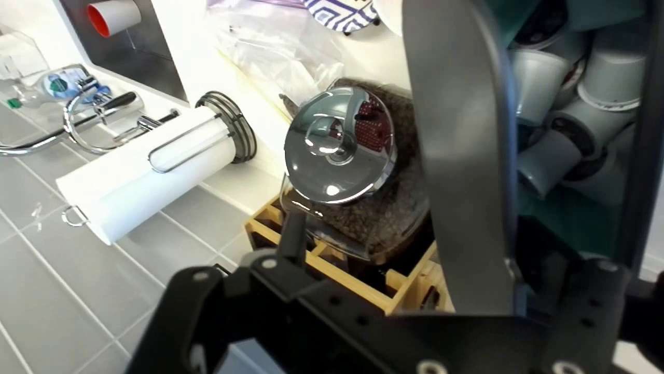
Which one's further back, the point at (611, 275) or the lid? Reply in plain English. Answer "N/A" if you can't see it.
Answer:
The lid sits farther back.
